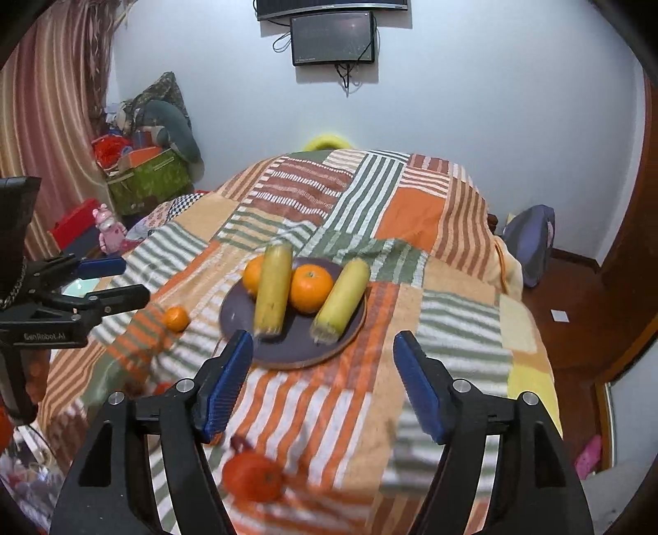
Checking: how far is the spot at [441, 151] from my camera right now? Roughly is fine.
The spot at [441, 151] has a depth from the camera of 110 cm.

From this vantage point, how far off is the spot at [400, 279]? Roughly is fine.
In camera coordinates, the spot at [400, 279] has a depth of 36 cm.

From the camera, how far is the red tomato-like fruit seen at [253, 477]? Roughly is fine.
The camera sees the red tomato-like fruit seen at [253, 477] at a depth of 14 cm.

Farther one, the dark round plate or the spot at [117, 259]?
As for the dark round plate and the spot at [117, 259], the farther away is the dark round plate.

